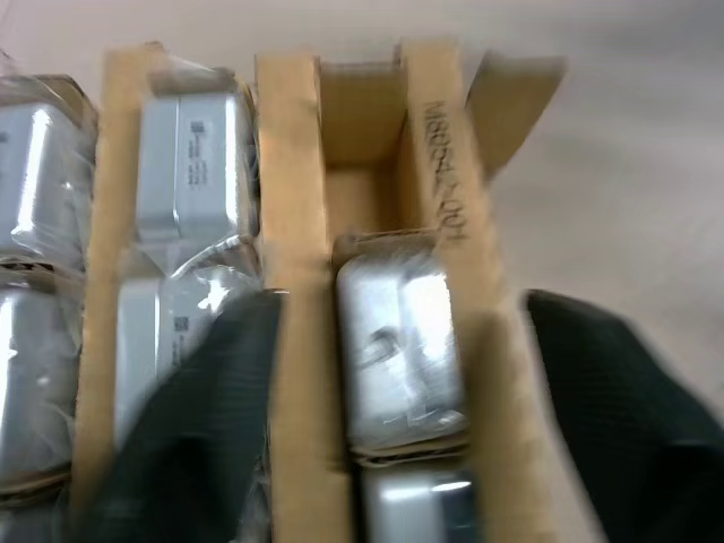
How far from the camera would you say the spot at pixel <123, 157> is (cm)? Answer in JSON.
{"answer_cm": 11.4}
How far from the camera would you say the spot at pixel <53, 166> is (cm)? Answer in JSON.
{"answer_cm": 10.9}
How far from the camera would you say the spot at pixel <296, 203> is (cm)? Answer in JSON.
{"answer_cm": 11.5}
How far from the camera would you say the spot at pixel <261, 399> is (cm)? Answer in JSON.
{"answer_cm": 8.8}
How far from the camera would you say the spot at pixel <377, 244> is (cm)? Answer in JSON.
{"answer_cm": 10.6}
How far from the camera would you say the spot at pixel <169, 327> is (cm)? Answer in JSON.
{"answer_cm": 9.3}
